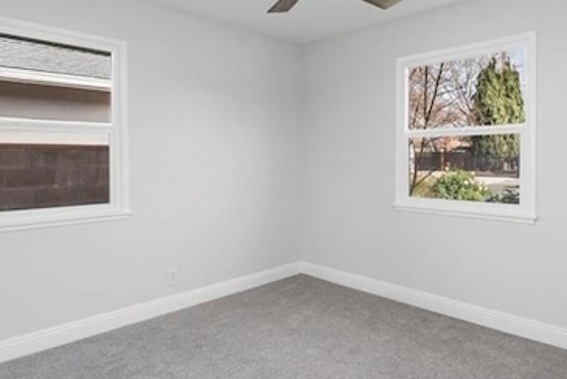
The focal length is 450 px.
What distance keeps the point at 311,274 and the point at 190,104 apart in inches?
85.5

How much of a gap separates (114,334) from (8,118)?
1.69m

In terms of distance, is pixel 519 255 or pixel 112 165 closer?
pixel 519 255

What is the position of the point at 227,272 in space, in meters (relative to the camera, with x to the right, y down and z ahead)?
(-0.50, 0.78, 4.44)

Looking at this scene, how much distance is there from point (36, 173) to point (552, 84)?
3678 mm

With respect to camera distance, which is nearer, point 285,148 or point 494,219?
point 494,219

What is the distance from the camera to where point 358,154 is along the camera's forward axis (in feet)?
14.2

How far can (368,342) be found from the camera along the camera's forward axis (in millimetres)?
3193

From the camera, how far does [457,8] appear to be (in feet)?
11.0

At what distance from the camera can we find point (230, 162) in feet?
14.5

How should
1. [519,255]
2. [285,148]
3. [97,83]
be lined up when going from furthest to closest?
[285,148]
[97,83]
[519,255]

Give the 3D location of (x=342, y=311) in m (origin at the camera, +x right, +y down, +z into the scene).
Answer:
(0.52, 1.03, 3.82)

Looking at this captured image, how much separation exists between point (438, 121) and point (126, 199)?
8.71ft

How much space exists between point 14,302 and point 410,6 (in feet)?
11.8

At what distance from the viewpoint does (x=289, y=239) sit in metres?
4.94

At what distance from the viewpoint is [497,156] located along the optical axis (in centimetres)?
327

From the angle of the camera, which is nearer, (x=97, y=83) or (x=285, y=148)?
(x=97, y=83)

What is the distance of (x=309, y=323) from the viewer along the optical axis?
11.8ft

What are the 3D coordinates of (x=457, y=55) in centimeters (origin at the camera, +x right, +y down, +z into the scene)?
(143, -111, 343)

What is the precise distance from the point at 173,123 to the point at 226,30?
1.05m

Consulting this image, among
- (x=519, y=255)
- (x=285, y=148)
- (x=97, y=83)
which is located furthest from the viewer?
(x=285, y=148)

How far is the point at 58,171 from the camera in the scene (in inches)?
140

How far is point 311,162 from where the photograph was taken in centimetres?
487
